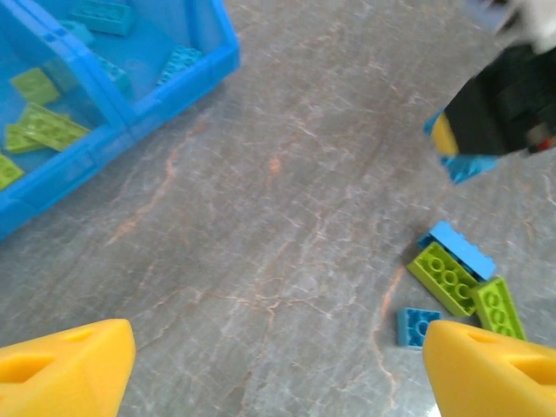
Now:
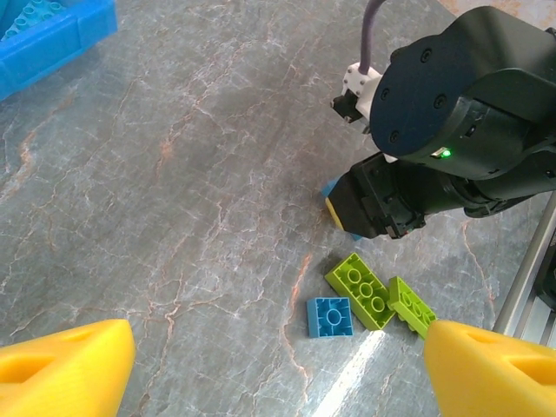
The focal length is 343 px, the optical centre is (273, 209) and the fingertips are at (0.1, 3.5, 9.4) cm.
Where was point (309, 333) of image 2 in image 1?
[398, 342]
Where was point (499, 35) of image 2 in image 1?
out of view
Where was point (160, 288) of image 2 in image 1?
[264, 284]
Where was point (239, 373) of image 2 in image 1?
[329, 368]
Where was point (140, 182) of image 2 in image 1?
[252, 193]
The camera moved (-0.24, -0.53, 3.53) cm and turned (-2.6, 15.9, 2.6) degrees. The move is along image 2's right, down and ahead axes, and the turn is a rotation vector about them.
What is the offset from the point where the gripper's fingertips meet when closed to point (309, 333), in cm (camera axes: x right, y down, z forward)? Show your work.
In image 1: (398, 342)
Lens distortion: small
Without the rotation = (398, 342) rotated by (2.6, -15.9, -2.6) degrees = (302, 314)
Disparity in y = 314 − 333 = -19 px
Pixels from centre = 314 − 209 = 105 px
Depth = (focal length × move down − pixels from centre × move ahead) / disparity = (343 × (-0.53) − 105 × 3.53) / (-19) = (-181.79 − 370.65) / (-19) = -552.44 / (-19) = 29.1 cm
Right of the camera = (x − centre x) × depth / focal length = (309 − 273) × 29.1 / 343 = 3.1 cm
Down from the camera = (y − centre y) × depth / focal length = (333 − 209) × 29.1 / 343 = 10.5 cm
From the fingertips = (right, down, depth) − fingertips = (3.1, 10.5, 29.1) − (0.1, 3.5, 9.4) = (3.0, 7.0, 19.7) cm
Would the fingertips close on that exact spot? no
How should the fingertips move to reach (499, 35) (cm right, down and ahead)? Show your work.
In image 1: out of view, so can't triangulate
Depth by eye ≈ 13.0 cm
Right of the camera ≈ 8.7 cm
Down from the camera ≈ -6.7 cm
From the fingertips = (right, down, depth) − fingertips = (8.7, -6.7, 13.0) − (0.1, 3.5, 9.4) = (8.6, -10.2, 3.6) cm
Would the fingertips close on that exact spot? no
